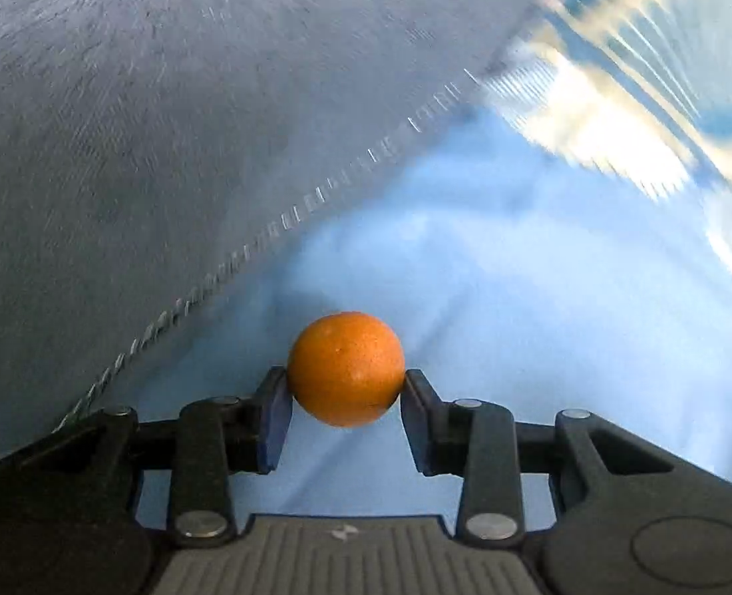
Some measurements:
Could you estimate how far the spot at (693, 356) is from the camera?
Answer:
around 27.3cm
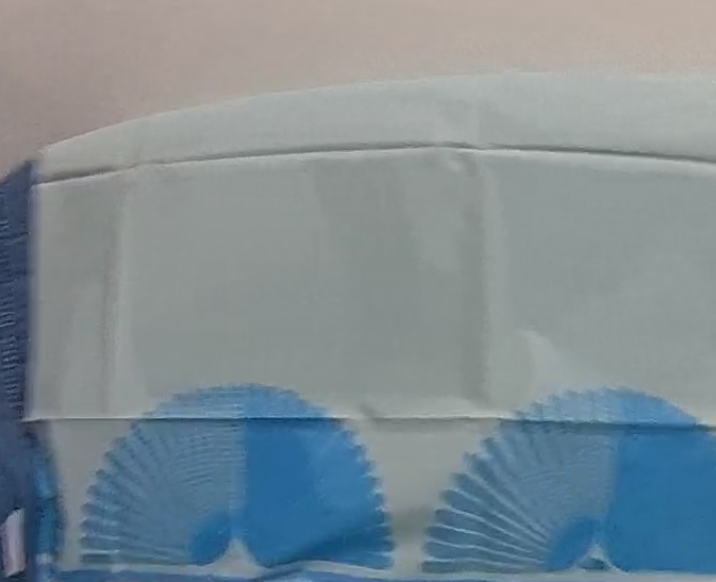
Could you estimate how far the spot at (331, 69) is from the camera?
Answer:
around 81.1cm
